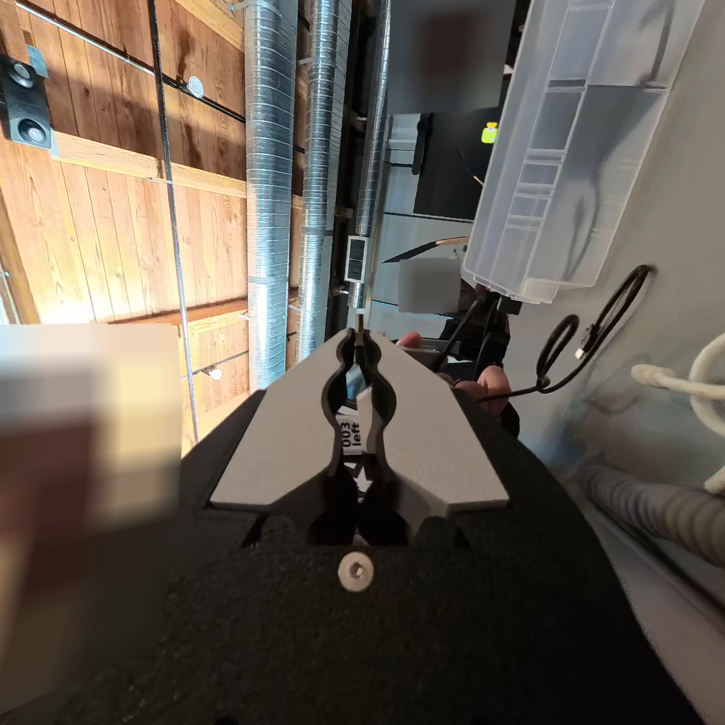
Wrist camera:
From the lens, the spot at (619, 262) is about 0.21 metres away.
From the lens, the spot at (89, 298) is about 2.26 metres away.
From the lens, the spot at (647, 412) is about 0.13 metres away.
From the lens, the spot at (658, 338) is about 0.14 metres away.
